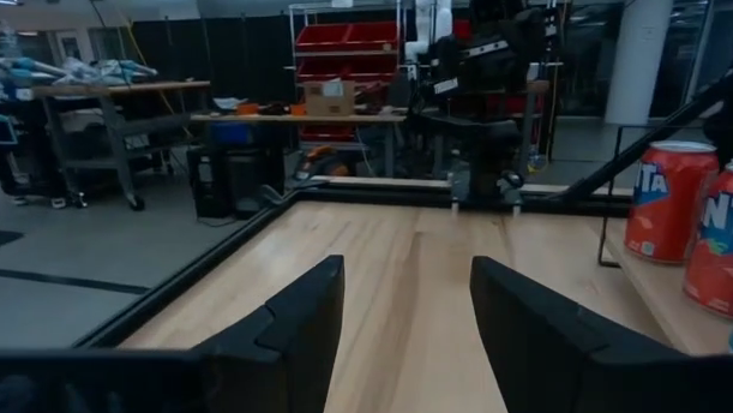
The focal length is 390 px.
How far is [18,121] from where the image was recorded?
3.288m

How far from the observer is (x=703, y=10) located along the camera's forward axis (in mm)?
4040

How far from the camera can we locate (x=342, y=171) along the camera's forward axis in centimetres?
251.5

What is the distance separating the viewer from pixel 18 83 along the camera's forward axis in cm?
304.7

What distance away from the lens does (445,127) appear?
678 mm

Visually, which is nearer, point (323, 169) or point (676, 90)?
point (323, 169)

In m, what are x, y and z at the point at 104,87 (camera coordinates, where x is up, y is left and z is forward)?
(0.935, 2.045, 3.064)

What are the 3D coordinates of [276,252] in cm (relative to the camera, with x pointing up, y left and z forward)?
(-6.7, 13.0, 56.8)

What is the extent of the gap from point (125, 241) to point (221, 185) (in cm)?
76.0

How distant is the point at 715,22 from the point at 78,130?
639.4 centimetres

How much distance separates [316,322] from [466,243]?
0.530m

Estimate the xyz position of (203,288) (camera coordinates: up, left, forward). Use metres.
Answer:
(-0.100, 0.199, 0.477)

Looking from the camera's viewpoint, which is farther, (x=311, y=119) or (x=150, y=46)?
(x=150, y=46)

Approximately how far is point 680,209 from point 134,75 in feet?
13.301

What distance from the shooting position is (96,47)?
12.108 feet

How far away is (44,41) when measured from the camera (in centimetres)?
349.4

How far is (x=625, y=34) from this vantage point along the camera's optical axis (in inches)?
161.91

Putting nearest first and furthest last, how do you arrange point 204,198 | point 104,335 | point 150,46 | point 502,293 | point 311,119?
1. point 502,293
2. point 104,335
3. point 311,119
4. point 204,198
5. point 150,46

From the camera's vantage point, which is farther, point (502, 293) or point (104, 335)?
point (104, 335)

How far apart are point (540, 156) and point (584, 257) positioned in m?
3.839

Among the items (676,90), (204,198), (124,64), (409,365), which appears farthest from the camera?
(676,90)

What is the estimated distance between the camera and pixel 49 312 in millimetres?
1939

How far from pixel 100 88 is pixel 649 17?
5261mm
